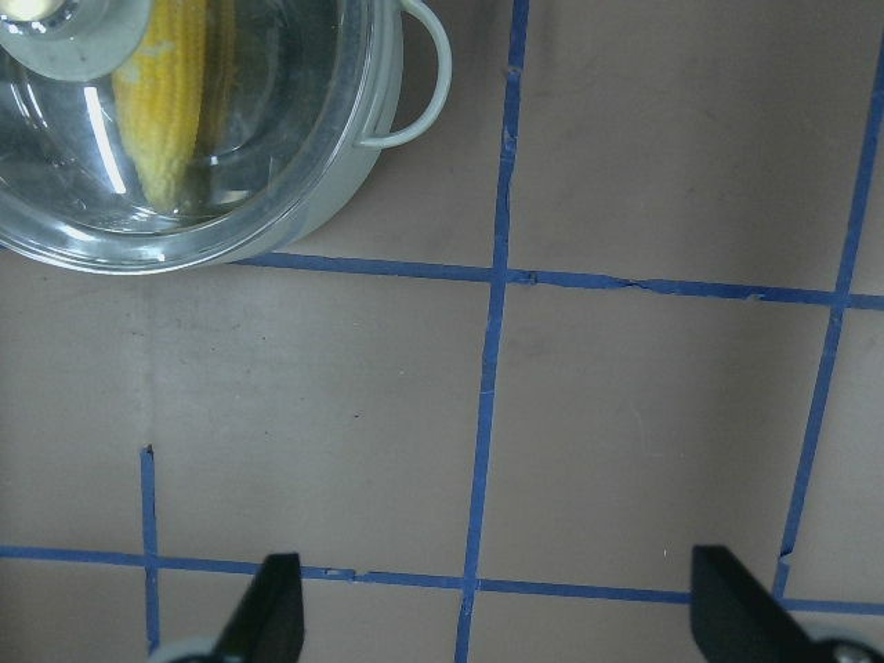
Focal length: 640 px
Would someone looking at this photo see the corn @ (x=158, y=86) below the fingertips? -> no
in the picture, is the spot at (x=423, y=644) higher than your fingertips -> no
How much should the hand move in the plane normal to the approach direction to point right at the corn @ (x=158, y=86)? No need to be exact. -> 16 cm left / 16 cm up
